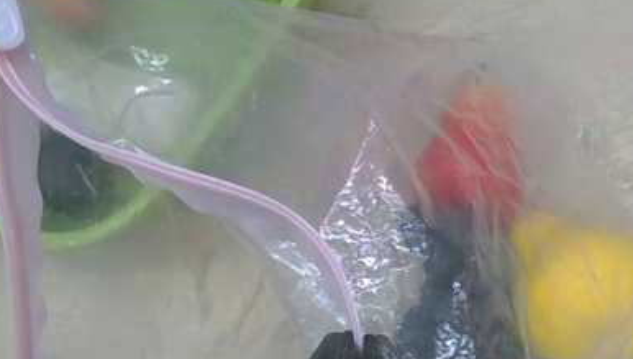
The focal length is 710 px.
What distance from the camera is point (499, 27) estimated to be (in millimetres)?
426

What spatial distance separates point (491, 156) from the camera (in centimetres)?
39.1

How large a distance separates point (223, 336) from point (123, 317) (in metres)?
0.06

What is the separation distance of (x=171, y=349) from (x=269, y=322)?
0.207 feet

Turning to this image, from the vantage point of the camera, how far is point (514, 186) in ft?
1.27

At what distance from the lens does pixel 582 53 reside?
1.355 feet

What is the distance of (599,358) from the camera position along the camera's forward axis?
33.1 cm

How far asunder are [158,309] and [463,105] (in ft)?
0.72

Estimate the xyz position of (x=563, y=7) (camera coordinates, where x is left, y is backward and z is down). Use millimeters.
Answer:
(-150, -421, -105)

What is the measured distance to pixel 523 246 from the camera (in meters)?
0.36

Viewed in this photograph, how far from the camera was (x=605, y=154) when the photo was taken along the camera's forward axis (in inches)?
15.65

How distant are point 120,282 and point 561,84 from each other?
0.958ft

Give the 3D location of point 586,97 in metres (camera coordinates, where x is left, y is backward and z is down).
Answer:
(-0.159, -0.407, -0.048)

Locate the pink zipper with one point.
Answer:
(156,172)

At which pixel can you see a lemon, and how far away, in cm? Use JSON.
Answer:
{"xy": [589, 295], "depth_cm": 32.4}

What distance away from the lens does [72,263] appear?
0.45m
